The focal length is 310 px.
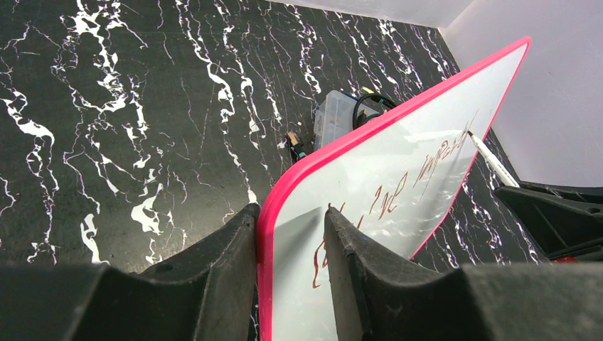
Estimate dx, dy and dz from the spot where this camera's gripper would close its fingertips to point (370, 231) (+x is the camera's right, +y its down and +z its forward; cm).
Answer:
(5.7, 2.6, 7.8)

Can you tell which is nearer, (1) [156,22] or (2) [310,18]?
(1) [156,22]

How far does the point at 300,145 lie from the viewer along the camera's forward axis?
459 mm

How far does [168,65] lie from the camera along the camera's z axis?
1.344ft

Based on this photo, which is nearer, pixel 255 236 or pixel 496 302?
pixel 496 302

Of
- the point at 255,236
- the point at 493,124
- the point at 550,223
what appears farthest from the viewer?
the point at 493,124

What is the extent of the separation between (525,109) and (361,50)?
18.34 inches

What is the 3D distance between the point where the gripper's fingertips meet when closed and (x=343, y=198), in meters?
0.03

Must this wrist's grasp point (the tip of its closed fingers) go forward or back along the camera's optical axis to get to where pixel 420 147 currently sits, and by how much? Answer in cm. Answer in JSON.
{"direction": "forward", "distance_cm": 7.7}

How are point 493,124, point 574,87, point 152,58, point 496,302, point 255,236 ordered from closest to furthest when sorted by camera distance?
point 496,302 < point 255,236 < point 152,58 < point 574,87 < point 493,124

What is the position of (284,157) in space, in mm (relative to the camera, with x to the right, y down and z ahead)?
(-17, -23, 445)

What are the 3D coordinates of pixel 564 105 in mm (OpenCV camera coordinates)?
(623, -158, 702)

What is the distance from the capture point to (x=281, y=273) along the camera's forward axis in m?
0.15

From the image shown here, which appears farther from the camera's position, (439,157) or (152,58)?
(152,58)

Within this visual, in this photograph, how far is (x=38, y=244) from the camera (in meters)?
0.28

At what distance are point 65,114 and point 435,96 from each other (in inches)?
14.29

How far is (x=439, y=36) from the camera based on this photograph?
0.86m

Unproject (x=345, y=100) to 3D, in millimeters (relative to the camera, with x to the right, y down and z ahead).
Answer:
(78, -115, 483)

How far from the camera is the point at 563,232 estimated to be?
0.972ft

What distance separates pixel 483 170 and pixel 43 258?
78.8cm

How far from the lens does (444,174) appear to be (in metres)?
0.34

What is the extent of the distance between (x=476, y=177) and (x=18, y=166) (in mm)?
769

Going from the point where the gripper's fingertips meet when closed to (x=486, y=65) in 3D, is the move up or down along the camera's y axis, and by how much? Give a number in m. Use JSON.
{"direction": "up", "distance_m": 0.110}

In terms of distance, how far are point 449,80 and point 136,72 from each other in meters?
0.36

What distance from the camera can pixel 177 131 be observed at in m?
0.38

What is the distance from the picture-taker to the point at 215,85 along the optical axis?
434mm

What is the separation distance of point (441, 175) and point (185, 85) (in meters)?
0.34
